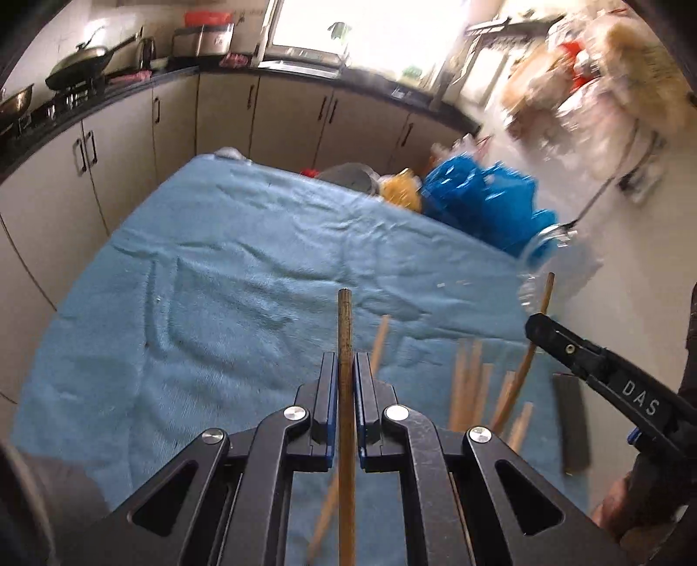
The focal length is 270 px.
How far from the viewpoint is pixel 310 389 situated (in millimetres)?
95

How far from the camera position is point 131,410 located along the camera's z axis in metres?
0.141

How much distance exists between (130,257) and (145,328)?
0.095m

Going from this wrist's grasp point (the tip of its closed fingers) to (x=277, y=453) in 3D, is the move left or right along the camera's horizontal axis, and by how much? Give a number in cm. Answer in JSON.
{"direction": "left", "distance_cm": 1.8}

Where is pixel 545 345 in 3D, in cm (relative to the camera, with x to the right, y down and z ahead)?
(11.8, 3.2, 12.4)

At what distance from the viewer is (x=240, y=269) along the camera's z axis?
0.838 ft

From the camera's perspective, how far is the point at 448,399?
23.3 centimetres

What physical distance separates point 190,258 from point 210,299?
59 mm

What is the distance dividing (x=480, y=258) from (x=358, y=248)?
22.6 cm

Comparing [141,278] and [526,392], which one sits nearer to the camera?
[141,278]

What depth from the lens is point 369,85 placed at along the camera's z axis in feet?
3.314

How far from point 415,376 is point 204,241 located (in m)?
0.261

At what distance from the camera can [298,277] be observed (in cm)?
27.1

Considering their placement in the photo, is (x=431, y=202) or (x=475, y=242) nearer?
(x=475, y=242)

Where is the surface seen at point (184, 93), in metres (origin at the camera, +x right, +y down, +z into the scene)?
(-0.775, -0.948, 0.840)

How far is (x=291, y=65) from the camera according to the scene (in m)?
1.007

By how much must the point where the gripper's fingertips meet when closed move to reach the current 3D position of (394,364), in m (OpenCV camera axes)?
(0.046, 0.034, 0.112)

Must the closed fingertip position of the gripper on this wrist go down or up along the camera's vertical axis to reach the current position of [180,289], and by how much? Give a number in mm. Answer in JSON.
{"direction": "up", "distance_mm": 36}

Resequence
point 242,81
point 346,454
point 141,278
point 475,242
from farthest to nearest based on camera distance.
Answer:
point 242,81
point 475,242
point 141,278
point 346,454

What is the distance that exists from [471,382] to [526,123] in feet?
2.947

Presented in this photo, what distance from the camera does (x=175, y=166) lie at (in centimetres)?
109.4

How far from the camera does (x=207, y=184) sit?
0.323 meters

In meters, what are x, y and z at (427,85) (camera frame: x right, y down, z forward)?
(0.526, -1.322, 1.288)

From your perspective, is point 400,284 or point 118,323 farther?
point 400,284

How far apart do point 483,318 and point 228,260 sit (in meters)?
0.316

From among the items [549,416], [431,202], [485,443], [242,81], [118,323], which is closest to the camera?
[485,443]

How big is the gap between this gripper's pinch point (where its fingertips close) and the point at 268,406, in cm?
9.7
